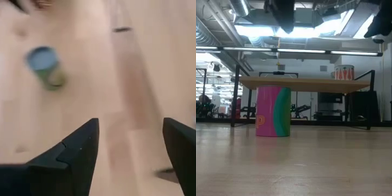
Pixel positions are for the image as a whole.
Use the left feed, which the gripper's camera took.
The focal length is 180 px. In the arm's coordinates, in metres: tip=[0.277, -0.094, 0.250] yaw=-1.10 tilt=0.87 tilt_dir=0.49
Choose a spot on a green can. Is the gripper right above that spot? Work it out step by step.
Green can: pixel (46, 65)
Spot straight below the gripper: (126, 173)
Gap right in the picture ≈ -0.159 m
Gap up in the picture ≈ 0.194 m
Picture right, in the arm's axes = (cos(yaw), sin(yaw)) = (cos(-1.10), sin(-1.10)) = (0.454, -0.891)
Picture up, in the arm's axes = (-sin(yaw), cos(yaw)) = (0.891, 0.454)
Move = gap right × picture right + gap up × picture up = -0.159 × (0.454, -0.891) + 0.194 × (0.891, 0.454) = (0.101, 0.230) m
Goal = tip + move = (0.277, -0.094) + (0.101, 0.230) = (0.378, 0.136) m
Length of the move = √(0.101² + 0.230²) = 0.251 m
Lined up (within 0.02 m)? 0.251 ≥ 0.02, so no
